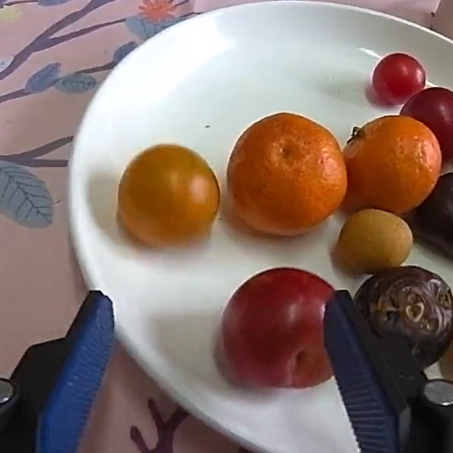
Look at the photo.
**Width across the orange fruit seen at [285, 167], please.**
The real width of the orange fruit seen at [285, 167] is roughly 1.8 inches.

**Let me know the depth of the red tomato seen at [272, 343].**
In camera coordinates, the red tomato seen at [272, 343] has a depth of 5.1 inches.

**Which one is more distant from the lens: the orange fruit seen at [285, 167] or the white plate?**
When the orange fruit seen at [285, 167] and the white plate are compared by camera distance, the farther is the white plate.

